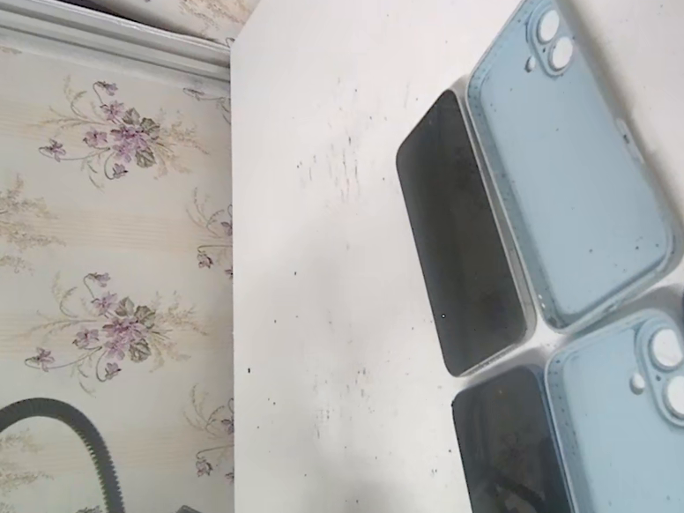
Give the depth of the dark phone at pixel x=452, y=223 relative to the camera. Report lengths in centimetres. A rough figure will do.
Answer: 34 centimetres
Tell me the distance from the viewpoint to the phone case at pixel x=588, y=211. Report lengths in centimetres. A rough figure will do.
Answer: 27 centimetres
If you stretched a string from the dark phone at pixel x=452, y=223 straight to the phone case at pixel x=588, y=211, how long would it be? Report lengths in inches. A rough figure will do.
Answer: 4 inches
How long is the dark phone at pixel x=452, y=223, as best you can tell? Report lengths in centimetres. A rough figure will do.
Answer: 14 centimetres
